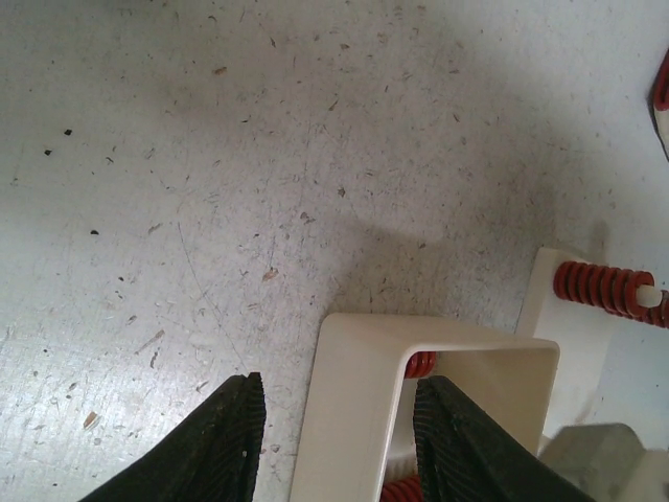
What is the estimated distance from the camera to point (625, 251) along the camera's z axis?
0.379 m

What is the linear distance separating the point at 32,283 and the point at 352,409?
0.134 m

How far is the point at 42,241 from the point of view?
146mm

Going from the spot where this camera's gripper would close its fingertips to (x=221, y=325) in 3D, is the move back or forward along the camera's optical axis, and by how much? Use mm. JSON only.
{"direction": "forward", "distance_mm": 90}

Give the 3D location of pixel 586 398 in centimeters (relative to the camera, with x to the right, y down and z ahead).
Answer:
(21.5, 12.5, 35.3)

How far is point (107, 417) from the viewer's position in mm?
166

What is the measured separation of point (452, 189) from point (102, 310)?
19.5cm

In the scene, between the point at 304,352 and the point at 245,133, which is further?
the point at 304,352

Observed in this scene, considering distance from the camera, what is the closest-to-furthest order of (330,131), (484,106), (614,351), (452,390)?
(452,390)
(330,131)
(484,106)
(614,351)

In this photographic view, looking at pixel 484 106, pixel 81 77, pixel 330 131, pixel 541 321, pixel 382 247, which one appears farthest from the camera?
pixel 541 321

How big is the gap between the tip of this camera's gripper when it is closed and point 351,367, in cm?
8.7

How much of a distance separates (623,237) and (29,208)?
1.439 ft

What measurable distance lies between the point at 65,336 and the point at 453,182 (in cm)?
21.2

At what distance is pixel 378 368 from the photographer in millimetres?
164

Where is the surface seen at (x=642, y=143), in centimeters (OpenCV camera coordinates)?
(27.2, -10.1, 36.4)

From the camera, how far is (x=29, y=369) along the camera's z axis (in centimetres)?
15.0

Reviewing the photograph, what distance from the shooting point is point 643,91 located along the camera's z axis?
1.151 ft

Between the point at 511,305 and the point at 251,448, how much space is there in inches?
10.21

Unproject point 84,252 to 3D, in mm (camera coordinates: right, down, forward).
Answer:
(-98, -1, 153)

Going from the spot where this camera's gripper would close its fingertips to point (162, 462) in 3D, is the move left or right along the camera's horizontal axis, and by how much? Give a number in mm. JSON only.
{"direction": "left", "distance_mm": 25}

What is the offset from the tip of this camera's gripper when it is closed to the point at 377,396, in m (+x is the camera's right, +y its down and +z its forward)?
(0.014, 0.023, 0.068)

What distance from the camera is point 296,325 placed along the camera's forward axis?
0.206 meters

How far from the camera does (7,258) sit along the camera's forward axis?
142mm

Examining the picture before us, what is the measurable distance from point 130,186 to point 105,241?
2.3 centimetres

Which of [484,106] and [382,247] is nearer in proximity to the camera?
[382,247]

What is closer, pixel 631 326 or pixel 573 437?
pixel 573 437

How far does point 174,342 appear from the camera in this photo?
17.6 cm
